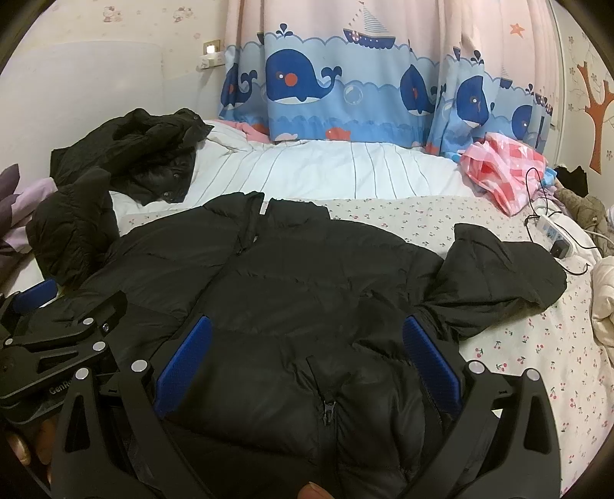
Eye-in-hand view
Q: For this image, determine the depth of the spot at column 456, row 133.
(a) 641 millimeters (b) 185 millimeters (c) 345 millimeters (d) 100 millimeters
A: a
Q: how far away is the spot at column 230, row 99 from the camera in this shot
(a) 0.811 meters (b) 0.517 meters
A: a
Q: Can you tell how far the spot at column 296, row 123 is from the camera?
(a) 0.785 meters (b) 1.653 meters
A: a
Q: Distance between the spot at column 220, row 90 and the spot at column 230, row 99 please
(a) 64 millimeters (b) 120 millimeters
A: b
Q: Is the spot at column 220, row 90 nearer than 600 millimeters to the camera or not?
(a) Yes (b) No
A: b
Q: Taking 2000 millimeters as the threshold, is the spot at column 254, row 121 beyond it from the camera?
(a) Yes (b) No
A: b
